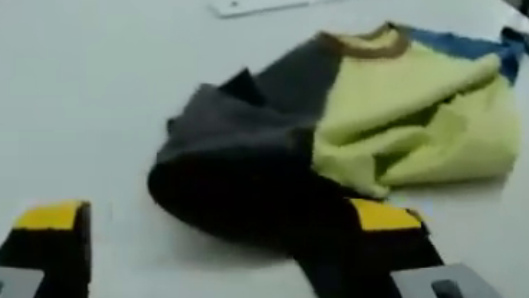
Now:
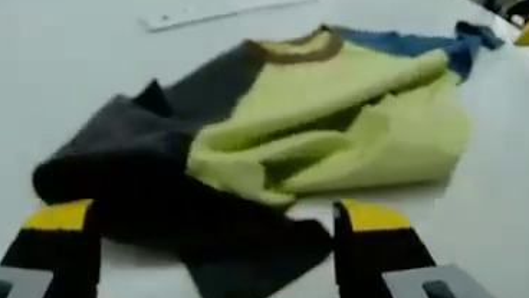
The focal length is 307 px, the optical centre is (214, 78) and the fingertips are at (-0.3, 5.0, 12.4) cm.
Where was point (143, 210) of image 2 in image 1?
[265, 208]
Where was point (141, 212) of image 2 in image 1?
[263, 209]
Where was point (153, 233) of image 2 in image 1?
[267, 231]
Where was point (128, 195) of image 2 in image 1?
[249, 191]
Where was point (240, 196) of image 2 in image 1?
[357, 190]
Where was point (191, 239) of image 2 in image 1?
[304, 234]
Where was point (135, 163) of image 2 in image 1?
[266, 160]
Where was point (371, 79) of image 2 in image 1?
[444, 80]
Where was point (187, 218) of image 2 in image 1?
[305, 213]
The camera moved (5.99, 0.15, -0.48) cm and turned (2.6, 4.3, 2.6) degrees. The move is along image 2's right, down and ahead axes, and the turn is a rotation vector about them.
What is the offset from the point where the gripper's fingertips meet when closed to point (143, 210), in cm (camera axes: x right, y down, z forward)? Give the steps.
In image 1: (265, 208)
Lens distortion: too large to triangulate
Depth ≈ 15.9 cm
Right of the camera ≈ -4.1 cm
Down from the camera ≈ 7.5 cm
From the fingertips = (right, down, depth) - fingertips = (-4.1, 7.5, 15.9) - (-0.3, 5.0, 12.4) = (-3.8, 2.5, 3.5) cm
Would closing now pinch that exact spot? no
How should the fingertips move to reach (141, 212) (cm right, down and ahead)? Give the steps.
In image 1: (263, 209)
Lens distortion: too large to triangulate
Depth ≈ 15.9 cm
Right of the camera ≈ -4.2 cm
Down from the camera ≈ 7.6 cm
From the fingertips = (right, down, depth) - fingertips = (-4.2, 7.6, 15.9) - (-0.3, 5.0, 12.4) = (-3.9, 2.6, 3.5) cm
Would closing now pinch that exact spot? no
